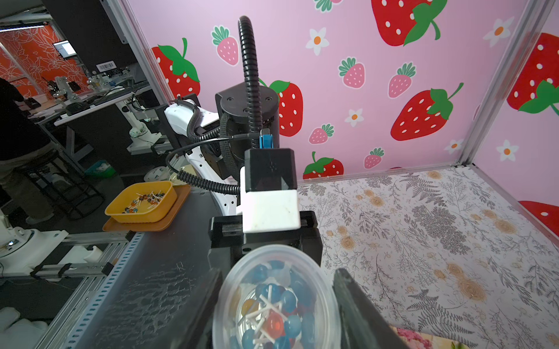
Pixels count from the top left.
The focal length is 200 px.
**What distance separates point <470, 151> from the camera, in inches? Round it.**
Roughly 28 inches.

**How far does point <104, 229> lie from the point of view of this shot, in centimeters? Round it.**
Roughly 76 centimeters.

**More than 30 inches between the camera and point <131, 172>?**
Yes.

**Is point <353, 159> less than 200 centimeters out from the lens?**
Yes.

